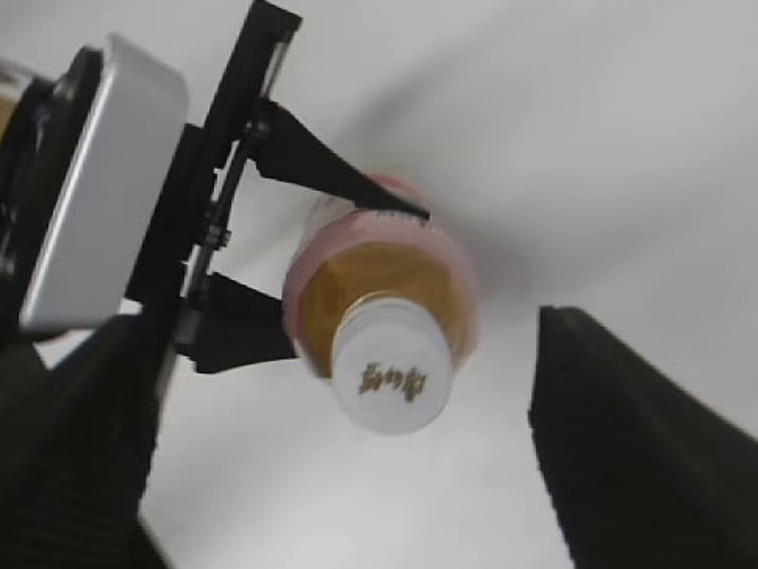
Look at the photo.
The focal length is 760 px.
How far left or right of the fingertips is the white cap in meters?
right 0.013
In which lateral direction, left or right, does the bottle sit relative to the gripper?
right
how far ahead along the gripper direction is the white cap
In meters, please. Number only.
0.060
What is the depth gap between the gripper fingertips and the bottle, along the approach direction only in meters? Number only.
0.087
